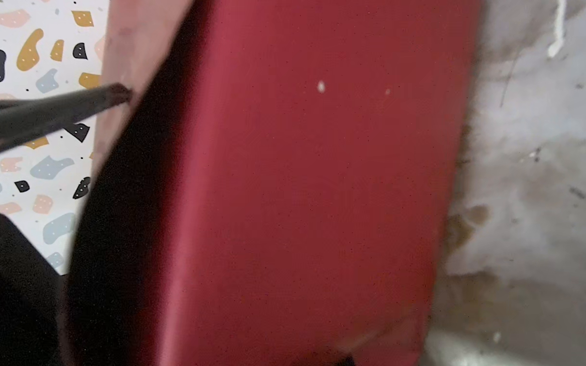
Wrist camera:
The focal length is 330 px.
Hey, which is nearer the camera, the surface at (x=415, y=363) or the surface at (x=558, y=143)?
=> the surface at (x=558, y=143)
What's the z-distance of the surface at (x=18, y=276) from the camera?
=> 5.6 inches
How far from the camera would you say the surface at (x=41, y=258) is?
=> 6.0 inches
